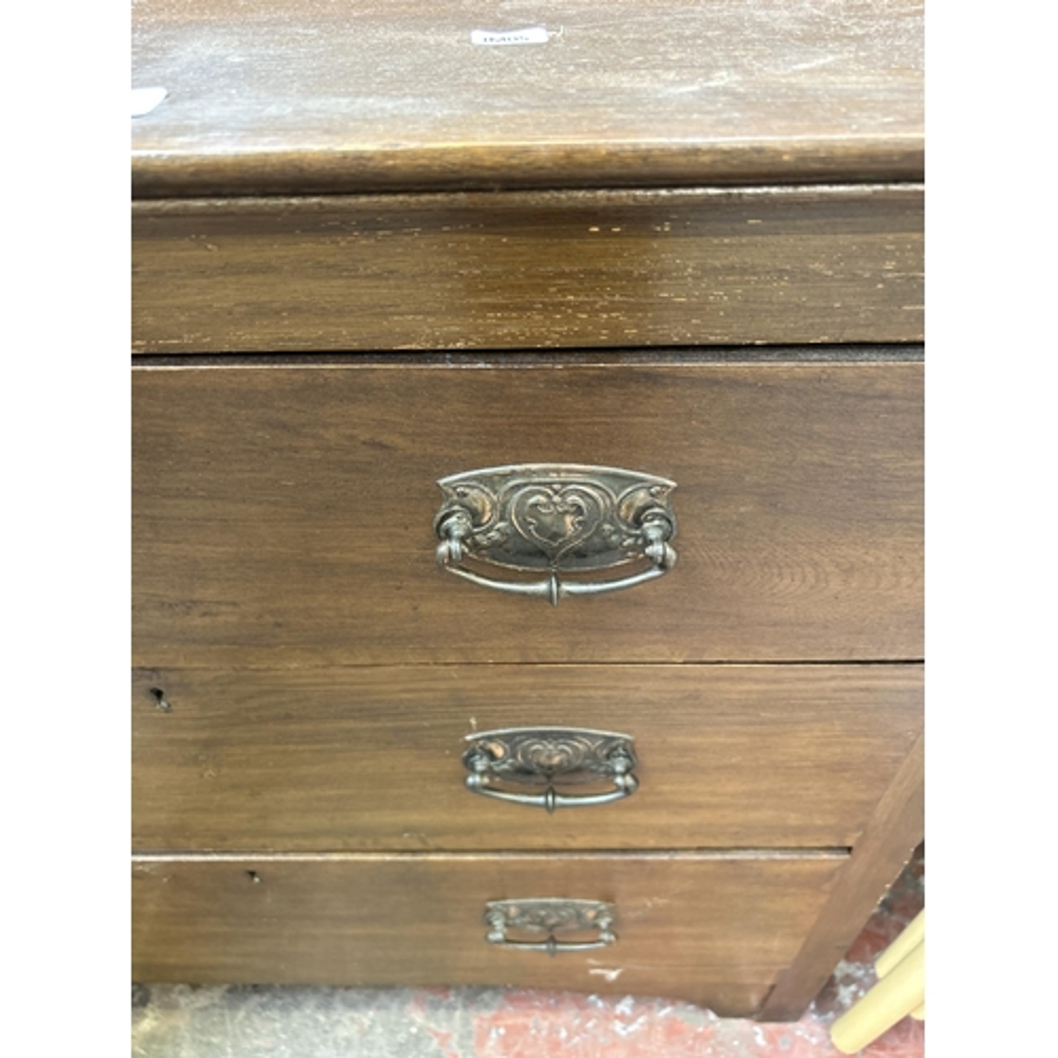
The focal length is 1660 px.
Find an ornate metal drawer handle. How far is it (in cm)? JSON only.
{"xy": [555, 525], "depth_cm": 89.9}
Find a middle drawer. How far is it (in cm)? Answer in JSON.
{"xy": [426, 722], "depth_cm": 103.9}
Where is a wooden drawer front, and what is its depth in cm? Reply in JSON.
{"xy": [369, 466], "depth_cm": 88.8}
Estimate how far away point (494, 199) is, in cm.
79.3
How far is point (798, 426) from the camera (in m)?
0.866
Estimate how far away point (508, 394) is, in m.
0.857
